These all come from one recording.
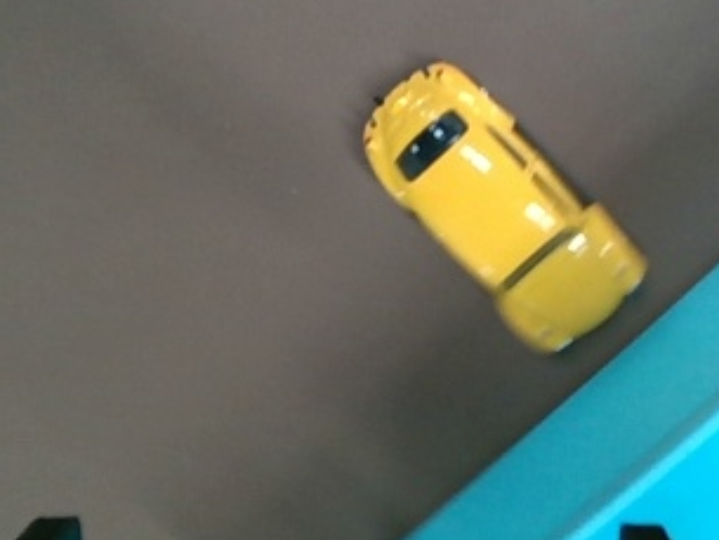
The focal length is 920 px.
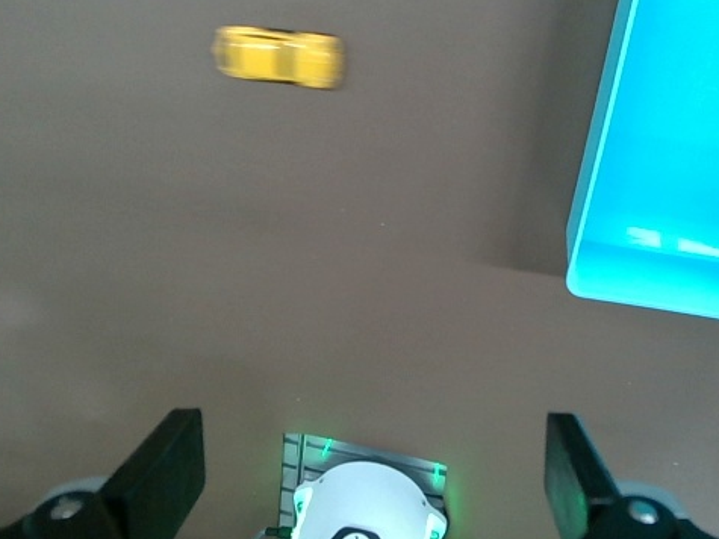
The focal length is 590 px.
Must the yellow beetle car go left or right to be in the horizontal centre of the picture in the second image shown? Right.
